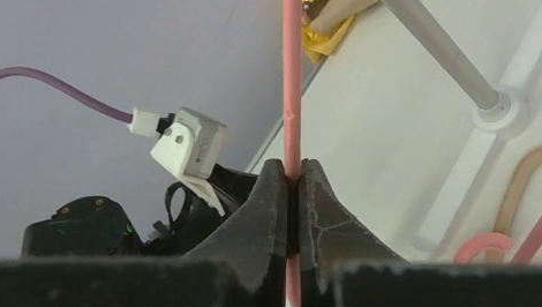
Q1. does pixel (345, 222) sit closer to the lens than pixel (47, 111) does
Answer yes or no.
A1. yes

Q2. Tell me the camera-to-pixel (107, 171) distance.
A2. 78.7 centimeters

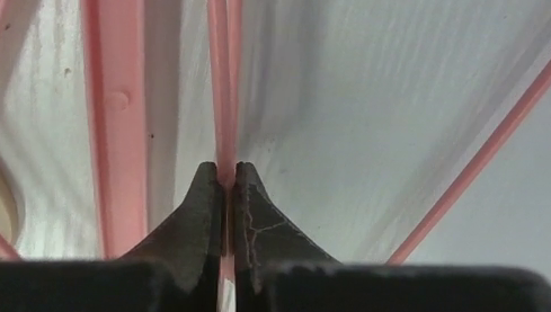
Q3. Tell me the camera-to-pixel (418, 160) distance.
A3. 16.6 centimeters

